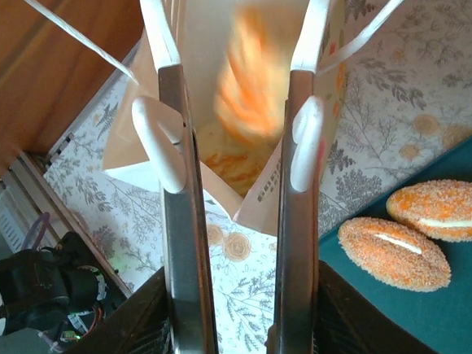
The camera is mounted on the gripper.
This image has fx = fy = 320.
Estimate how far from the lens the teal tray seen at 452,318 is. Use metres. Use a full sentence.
The camera is separated from the teal tray seen at 452,318 by 0.326 metres.
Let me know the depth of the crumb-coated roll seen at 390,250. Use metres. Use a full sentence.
In this image, the depth of the crumb-coated roll seen at 390,250 is roughly 0.315 metres.
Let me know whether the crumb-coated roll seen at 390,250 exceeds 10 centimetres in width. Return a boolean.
false
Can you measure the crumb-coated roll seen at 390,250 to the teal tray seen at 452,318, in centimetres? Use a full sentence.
As the crow flies, the crumb-coated roll seen at 390,250 to the teal tray seen at 452,318 is 10.4 centimetres.
